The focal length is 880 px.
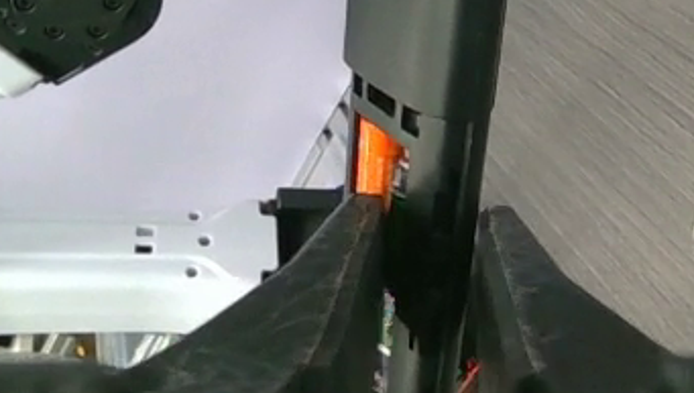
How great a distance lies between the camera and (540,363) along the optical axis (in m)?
0.078

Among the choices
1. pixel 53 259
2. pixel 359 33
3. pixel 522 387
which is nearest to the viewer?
pixel 522 387

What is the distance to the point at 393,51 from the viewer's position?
133mm

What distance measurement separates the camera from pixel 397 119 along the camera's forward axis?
0.137 metres

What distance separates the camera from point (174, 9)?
0.721 meters

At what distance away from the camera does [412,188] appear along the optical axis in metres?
0.137

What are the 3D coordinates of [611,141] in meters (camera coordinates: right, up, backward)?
(0.153, 0.032, -0.494)

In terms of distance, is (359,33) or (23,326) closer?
(359,33)

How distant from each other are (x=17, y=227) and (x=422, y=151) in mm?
368

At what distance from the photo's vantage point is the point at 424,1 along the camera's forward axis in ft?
0.406

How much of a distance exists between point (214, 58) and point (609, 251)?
407 mm

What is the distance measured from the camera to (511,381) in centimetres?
7.8

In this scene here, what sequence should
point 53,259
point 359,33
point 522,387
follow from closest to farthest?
point 522,387, point 359,33, point 53,259

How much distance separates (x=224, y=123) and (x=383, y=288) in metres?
0.667

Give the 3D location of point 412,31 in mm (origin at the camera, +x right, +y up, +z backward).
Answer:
(10, 24, -128)

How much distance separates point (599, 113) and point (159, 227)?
0.842ft

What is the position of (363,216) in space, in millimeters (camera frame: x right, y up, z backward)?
(3, -3, -132)

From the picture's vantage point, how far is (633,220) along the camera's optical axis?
464 mm

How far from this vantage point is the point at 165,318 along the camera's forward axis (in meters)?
0.458

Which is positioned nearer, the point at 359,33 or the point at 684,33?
the point at 359,33

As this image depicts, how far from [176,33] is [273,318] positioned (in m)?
0.670

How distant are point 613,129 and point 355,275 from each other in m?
0.420

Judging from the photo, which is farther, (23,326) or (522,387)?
(23,326)
